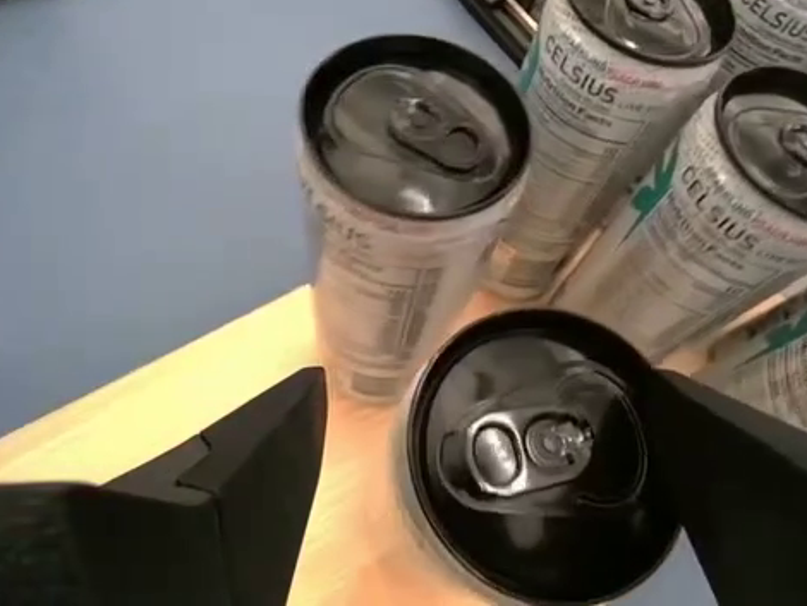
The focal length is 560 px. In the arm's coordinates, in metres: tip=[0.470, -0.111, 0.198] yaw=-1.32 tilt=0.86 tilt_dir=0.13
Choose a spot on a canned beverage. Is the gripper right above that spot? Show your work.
Canned beverage: pixel (414, 150)
Going straight down, the gripper lands at: (415, 517)
Error right in the picture ≈ -0.019 m
Error up in the picture ≈ 0.054 m
Picture right, in the arm's axes = (cos(yaw), sin(yaw)) = (cos(-1.32), sin(-1.32)) = (0.248, -0.969)
Picture up, in the arm's axes = (-sin(yaw), cos(yaw)) = (0.969, 0.248)
Move = error right · picture right + error up · picture up = -0.019 · (0.248, -0.969) + 0.054 · (0.969, 0.248) = (0.048, 0.032) m
New position = tip + move = (0.470, -0.111) + (0.048, 0.032) = (0.518, -0.079) m
Distance to move = √(0.048² + 0.032²) = 0.058 m
Lined up (within 0.02 m)? 0.058 ≥ 0.02, so no
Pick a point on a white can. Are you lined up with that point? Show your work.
White can: pixel (795, 21)
Going straight down, the gripper lands at: (415, 517)
Error right in the picture ≈ 0.107 m
Error up in the picture ≈ 0.135 m
Picture right, in the arm's axes = (cos(yaw), sin(yaw)) = (cos(-1.32), sin(-1.32)) = (0.248, -0.969)
Picture up, in the arm's axes = (-sin(yaw), cos(yaw)) = (0.969, 0.248)
Move = error right · picture right + error up · picture up = 0.107 · (0.248, -0.969) + 0.135 · (0.969, 0.248) = (0.157, -0.070) m
New position = tip + move = (0.470, -0.111) + (0.157, -0.070) = (0.627, -0.181) m
Distance to move = √(0.157² + (-0.070)²) = 0.172 m
Lined up (within 0.02 m)? 0.172 ≥ 0.02, so no
